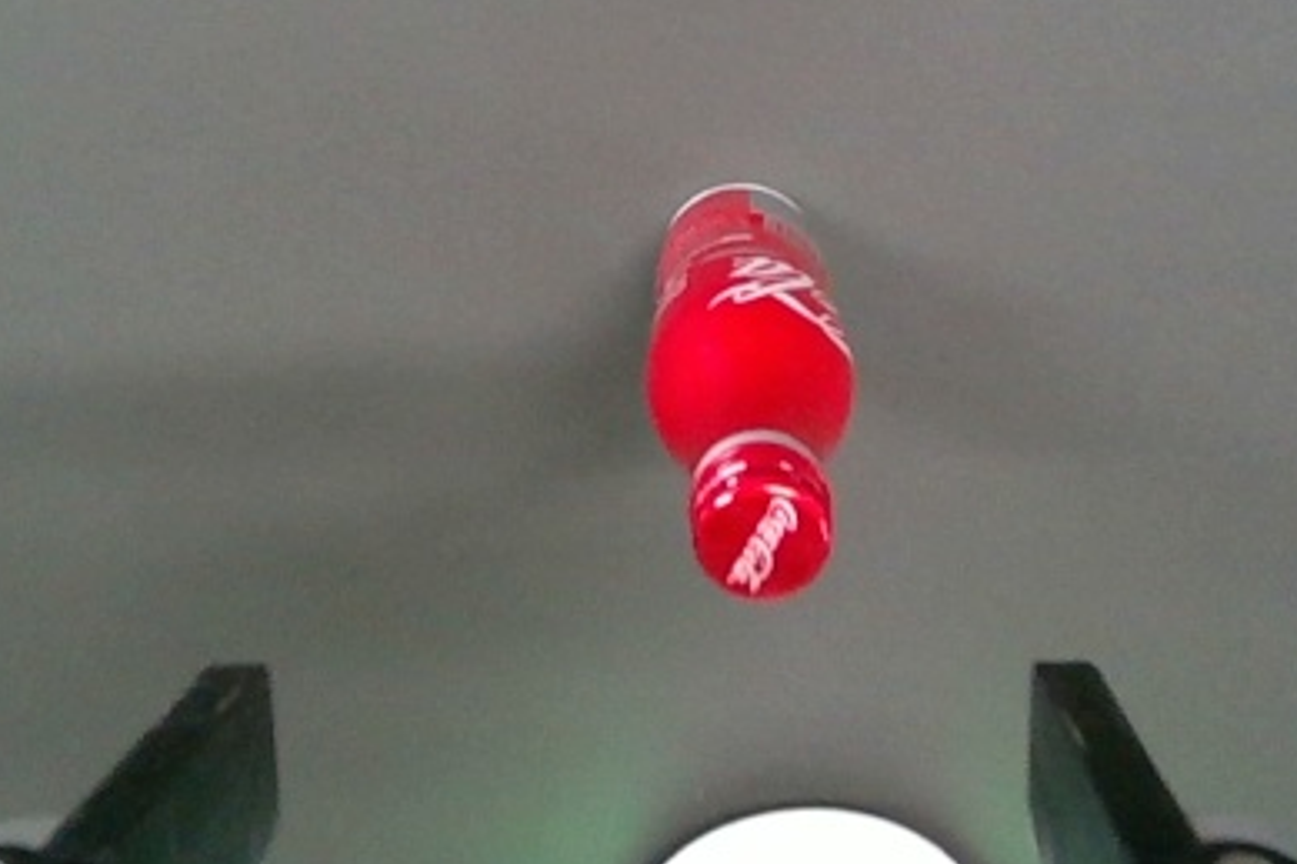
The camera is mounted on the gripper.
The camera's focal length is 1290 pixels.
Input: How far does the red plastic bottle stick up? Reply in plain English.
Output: It's 18.7 cm tall.
